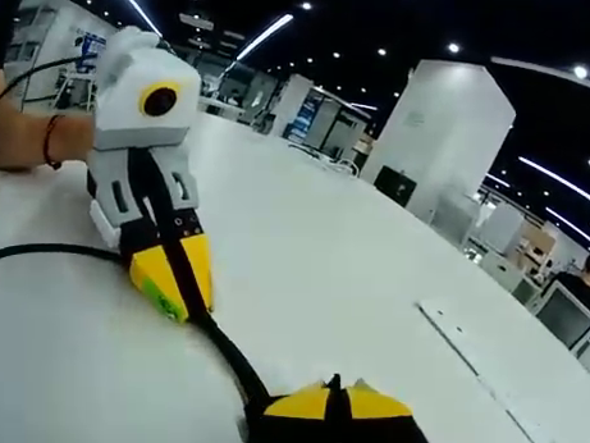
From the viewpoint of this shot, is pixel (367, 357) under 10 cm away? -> No.
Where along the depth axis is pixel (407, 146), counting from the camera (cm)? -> 268.6 cm.
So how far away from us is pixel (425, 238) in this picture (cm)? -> 70.9 cm.
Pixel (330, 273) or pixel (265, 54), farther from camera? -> Pixel (265, 54).
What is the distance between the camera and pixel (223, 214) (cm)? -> 31.6 cm.
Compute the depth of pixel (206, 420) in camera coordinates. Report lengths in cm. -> 9.6 cm.
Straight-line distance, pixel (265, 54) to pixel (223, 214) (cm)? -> 645.8 cm.
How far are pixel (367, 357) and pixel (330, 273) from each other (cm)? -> 11.7 cm.
